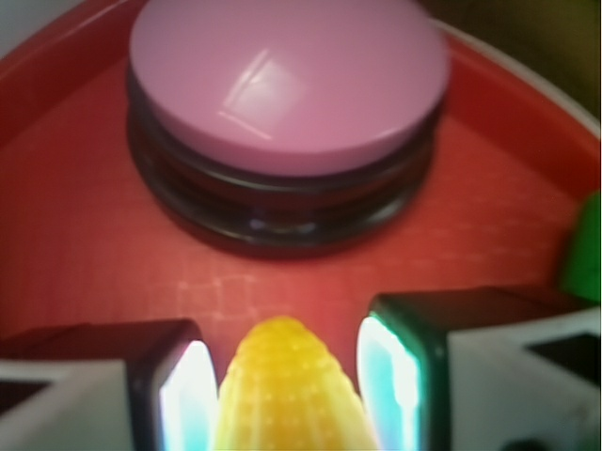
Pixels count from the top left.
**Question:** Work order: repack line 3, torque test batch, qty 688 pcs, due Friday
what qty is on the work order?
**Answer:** 688 pcs

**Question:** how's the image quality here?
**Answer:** It's soft and a bit blurry, with bright glare on the gripper fingers and a window-like reflection on the dome.

**Question:** distance from camera to the purple button near (287, 89)? Measure in mm. Roughly is fine.
**Answer:** 58 mm

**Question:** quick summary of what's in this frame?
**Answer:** A close-up of a red surface with a raised rim, holding a round pinkish-purple domed object on a black base, with a bumpy yellow corn-like object between the gripper fingers and a bit of something green at the right edge.

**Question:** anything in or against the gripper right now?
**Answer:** a bumpy yellow corn-like object between the fingers

